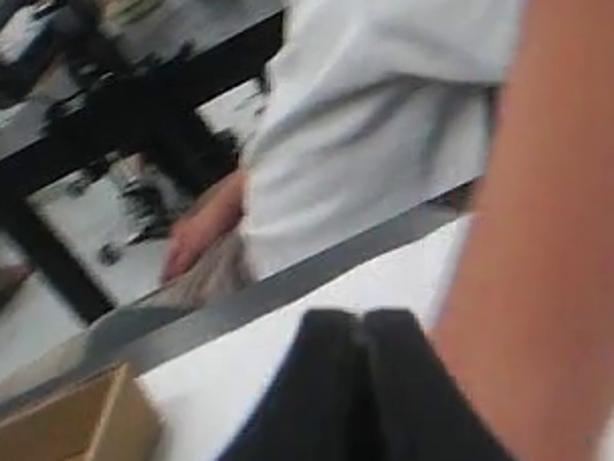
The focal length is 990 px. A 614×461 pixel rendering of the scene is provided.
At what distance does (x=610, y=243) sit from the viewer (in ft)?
0.897

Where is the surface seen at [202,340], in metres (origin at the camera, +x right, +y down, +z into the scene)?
(-0.061, 0.064, 0.603)

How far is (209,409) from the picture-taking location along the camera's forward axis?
537mm

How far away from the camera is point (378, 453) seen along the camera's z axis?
0.093m

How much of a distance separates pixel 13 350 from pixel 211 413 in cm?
228.0

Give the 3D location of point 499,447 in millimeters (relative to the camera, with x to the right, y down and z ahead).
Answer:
(17, 19, 89)

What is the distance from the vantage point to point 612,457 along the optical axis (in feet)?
1.199

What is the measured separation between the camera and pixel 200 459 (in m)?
0.504

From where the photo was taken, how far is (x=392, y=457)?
8.7cm

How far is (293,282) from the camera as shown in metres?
0.600

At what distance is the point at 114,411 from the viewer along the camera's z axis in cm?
51.5

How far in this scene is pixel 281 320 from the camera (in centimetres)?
57.1

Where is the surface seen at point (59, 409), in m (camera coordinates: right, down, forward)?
(-0.135, 0.096, 0.571)
